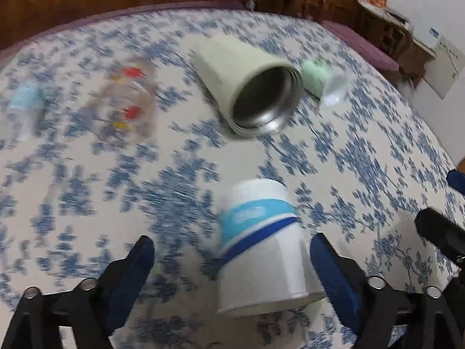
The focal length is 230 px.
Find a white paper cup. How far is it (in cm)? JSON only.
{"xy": [266, 272], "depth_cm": 11.4}
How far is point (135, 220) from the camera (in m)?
0.178
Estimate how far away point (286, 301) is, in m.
0.108
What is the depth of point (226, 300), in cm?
11.7
